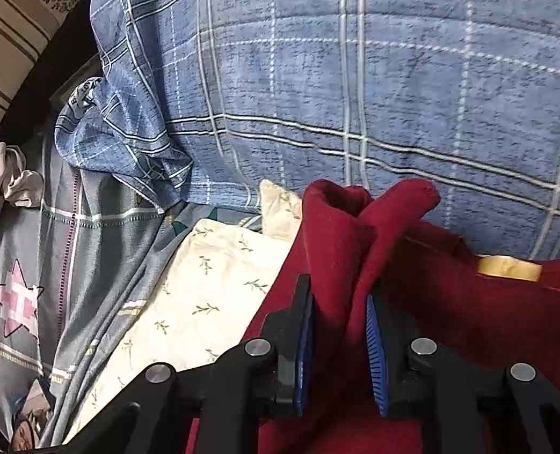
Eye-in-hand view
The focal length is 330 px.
Kindly provide the distance between the blue checked quilt seen at (436, 45) and the yellow neck label seen at (510, 266). A rough figure will do. Answer: approx 16 centimetres
The point at (173, 48) further away than the yellow neck label seen at (510, 266)? Reply YES or NO. Answer: YES.
What depth does the camera see the point at (407, 4) at? A rough figure will do. Answer: The point at (407, 4) sits about 16 centimetres away.
Quick one: depth of the blue checked quilt seen at (436, 45)? A rough figure will do. Answer: I'd say 16 centimetres.
For this image, determine the depth of the point at (140, 156). A rough figure will do. Answer: 38 centimetres.
